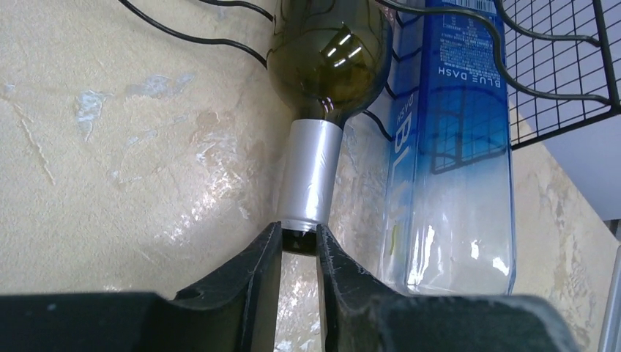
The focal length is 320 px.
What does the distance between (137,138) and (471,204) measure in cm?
19.2

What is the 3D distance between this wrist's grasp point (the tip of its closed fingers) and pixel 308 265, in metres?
0.065

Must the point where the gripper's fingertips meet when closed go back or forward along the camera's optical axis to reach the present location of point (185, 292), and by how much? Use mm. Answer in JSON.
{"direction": "back", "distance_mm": 75}

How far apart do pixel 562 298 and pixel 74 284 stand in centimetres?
40.5

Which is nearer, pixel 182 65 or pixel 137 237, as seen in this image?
pixel 137 237

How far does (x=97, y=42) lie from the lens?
0.594 feet

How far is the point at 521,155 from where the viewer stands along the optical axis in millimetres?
339

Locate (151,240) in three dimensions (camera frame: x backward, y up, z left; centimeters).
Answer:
(-17.0, -3.3, 8.9)

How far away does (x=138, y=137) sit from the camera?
7.04 inches

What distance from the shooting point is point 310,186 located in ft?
0.472

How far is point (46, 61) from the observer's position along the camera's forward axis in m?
0.168

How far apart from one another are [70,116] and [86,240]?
67 millimetres

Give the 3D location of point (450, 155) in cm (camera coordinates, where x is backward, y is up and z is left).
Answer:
(-18.3, 1.3, -7.9)

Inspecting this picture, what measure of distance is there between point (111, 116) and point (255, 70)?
0.095 metres

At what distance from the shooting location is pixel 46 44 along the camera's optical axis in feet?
0.558

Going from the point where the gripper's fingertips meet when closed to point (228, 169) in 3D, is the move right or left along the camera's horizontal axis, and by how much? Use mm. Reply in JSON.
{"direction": "left", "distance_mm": 47}

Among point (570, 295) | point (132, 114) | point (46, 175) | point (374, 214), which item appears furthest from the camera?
point (570, 295)

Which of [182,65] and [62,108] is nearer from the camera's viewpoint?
[62,108]

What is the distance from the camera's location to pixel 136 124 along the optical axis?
180mm

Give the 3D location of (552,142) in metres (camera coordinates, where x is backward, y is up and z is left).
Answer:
(-0.372, 0.043, -0.284)

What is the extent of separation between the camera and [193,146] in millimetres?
191

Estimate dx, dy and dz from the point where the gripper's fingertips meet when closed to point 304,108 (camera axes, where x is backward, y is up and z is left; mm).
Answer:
(-12, 60, -2)

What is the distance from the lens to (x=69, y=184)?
0.160 m

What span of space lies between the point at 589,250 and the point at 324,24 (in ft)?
1.301

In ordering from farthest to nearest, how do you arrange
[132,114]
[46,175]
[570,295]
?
[570,295]
[132,114]
[46,175]

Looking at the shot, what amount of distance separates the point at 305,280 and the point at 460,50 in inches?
7.14
